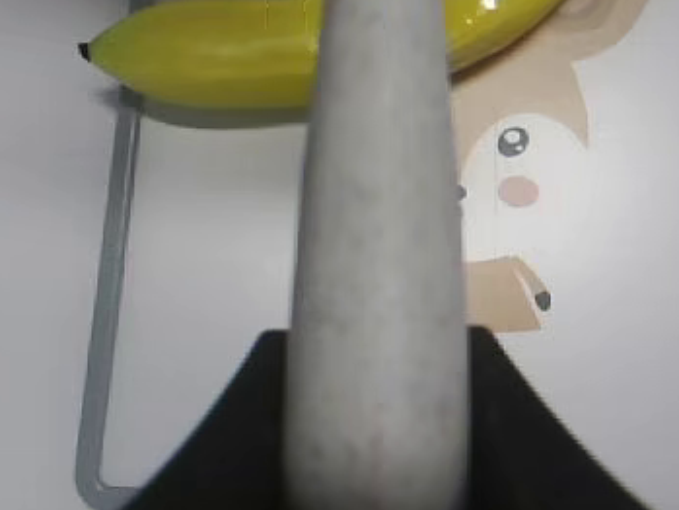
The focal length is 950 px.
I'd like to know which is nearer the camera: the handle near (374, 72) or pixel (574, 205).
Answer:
Closer: the handle near (374, 72)
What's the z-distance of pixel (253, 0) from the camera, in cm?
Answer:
It's about 30.5 centimeters away.
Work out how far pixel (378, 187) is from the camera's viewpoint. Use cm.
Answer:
Looks like 10.1 centimeters.
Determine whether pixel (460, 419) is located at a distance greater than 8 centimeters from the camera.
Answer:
yep
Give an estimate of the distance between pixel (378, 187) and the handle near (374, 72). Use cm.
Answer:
Just about 1.5 centimeters.
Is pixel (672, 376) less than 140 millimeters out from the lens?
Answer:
nope
